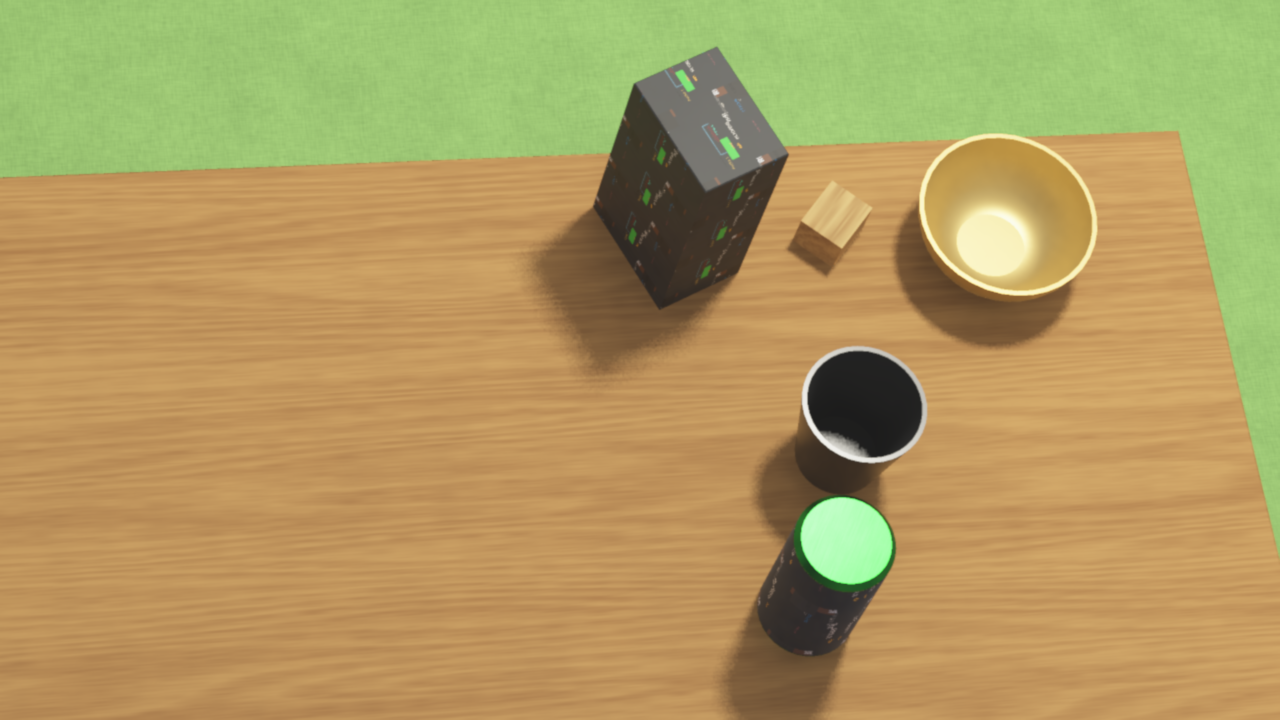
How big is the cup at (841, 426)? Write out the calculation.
Physical span ≈ 10.0 cm
Opposite edges: (799, 469), (904, 364)
Span in pixels = √((904 - 799)² + (469 - 364)²) = 148 px
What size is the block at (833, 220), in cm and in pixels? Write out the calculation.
Physical span ≈ 4.9 cm
Opposite edges: (812, 252), (852, 194)
Span in pixels = √((852 - 812)² + (252 - 194)²) = 70 px
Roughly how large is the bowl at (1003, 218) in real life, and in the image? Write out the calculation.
Physical span ≈ 12.3 cm
Opposite edges: (919, 218), (1096, 218)
Span in pixels = 1096 - 919 = 177 px
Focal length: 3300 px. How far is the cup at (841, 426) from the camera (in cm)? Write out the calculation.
Distance = focal length × physical span / span in pixels = 3300 × 10.0 / 148 = 223.0 cm
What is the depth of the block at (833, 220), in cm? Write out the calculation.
Distance = focal length × physical span / span in pixels = 3300 × 4.9 / 70 = 231.0 cm
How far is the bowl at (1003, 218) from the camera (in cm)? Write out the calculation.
Distance = focal length × physical span / span in pixels = 3300 × 12.3 / 177 = 229.3 cm
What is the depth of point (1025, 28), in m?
3.368
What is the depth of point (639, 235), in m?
2.233
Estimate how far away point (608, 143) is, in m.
3.224
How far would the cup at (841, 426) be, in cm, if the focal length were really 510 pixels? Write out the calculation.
Distance = focal length × physical span / span in pixels = 510 × 10.0 / 148 = 34.5 cm
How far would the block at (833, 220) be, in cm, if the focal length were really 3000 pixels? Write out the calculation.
Distance = focal length × physical span / span in pixels = 3000 × 4.9 / 70 = 210.0 cm
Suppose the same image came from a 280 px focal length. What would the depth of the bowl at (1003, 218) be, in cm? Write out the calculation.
Distance = focal length × physical span / span in pixels = 280 × 12.3 / 177 = 19.5 cm
